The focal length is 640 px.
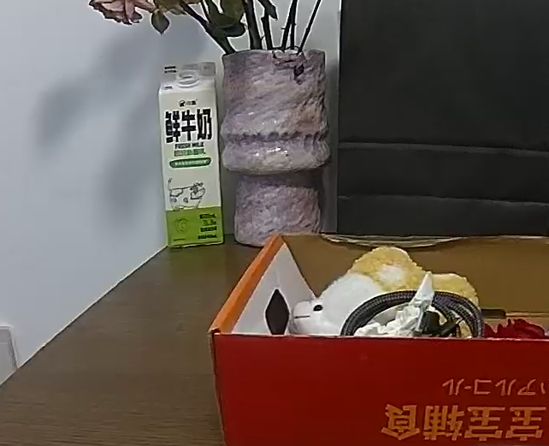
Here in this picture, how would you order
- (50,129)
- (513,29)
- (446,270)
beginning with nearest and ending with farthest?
(446,270) → (513,29) → (50,129)

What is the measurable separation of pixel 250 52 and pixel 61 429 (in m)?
0.50

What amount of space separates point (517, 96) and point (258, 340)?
1.698 feet

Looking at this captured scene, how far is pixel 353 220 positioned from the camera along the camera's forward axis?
759mm

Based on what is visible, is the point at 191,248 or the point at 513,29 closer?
the point at 513,29

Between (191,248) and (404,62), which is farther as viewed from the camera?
(191,248)

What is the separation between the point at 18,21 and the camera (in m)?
0.92

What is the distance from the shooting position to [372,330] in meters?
0.39

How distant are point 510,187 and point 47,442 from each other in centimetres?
57.2

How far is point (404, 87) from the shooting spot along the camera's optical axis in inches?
28.58

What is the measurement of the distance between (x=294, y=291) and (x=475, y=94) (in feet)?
1.20

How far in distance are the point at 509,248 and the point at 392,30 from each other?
13.14 inches

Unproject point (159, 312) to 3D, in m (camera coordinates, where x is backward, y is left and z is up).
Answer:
(-0.580, 0.107, -0.080)

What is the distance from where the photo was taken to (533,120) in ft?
2.27

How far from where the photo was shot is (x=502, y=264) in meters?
0.51

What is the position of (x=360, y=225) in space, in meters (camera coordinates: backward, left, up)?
(-0.757, -0.101, -0.003)

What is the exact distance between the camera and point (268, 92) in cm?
74.0

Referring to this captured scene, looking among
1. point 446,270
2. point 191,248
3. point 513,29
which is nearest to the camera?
point 446,270

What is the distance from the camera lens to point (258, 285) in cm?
41.9

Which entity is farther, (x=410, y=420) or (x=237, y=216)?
(x=237, y=216)

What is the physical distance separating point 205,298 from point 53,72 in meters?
0.52

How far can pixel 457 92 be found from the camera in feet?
2.33

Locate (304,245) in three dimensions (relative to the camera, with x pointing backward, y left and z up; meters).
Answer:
(-0.533, -0.025, -0.018)
